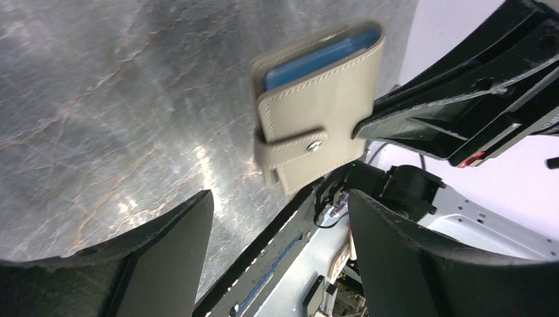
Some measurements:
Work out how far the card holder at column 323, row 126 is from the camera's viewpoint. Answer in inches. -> 6.6 inches
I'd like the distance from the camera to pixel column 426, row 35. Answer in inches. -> 22.7 inches
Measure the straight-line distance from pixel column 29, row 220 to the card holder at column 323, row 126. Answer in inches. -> 5.9 inches
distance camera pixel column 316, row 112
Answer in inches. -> 6.1 inches
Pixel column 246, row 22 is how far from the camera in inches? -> 7.5 inches
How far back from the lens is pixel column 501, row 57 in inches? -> 6.6 inches
